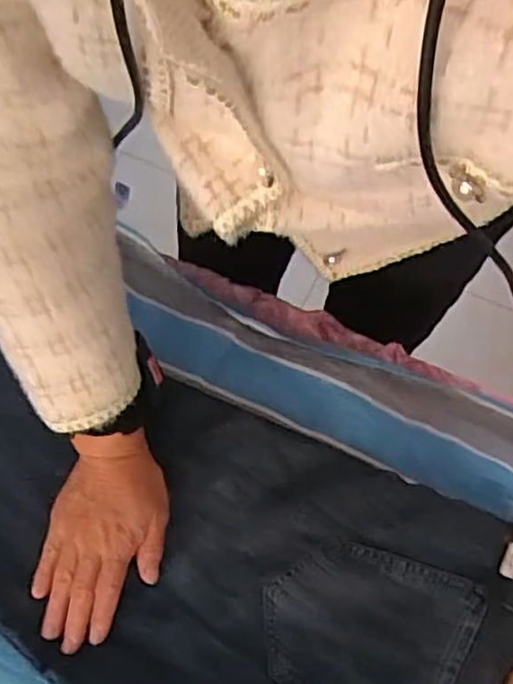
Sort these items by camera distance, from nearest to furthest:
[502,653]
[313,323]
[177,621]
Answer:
[502,653], [177,621], [313,323]

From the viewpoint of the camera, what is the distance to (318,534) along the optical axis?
554mm

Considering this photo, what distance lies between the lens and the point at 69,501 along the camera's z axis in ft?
1.84

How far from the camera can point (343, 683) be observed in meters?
0.48

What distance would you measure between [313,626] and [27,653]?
236 millimetres

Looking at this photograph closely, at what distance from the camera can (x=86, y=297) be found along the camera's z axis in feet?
1.52

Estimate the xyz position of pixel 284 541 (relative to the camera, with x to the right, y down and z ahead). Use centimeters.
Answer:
(2.4, 17.2, 55.6)

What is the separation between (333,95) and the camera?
28.7cm

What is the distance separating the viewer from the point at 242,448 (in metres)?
0.59

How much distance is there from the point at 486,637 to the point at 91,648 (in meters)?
0.32

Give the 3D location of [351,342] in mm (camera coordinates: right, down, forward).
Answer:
(94, 4, 665)

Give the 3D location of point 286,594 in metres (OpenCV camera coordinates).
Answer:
(0.024, 0.211, 0.532)

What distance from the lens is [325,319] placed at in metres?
0.69

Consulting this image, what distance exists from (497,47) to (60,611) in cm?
49.3

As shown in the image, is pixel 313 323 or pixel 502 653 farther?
pixel 313 323

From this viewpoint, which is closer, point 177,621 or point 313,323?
point 177,621

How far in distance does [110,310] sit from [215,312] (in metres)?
0.19

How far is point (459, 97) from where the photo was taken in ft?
0.83

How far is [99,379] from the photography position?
49.4cm

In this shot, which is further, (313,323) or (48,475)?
(313,323)

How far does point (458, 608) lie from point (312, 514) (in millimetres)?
144

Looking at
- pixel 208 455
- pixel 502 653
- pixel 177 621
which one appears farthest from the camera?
pixel 208 455

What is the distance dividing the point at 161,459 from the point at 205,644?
0.530 feet
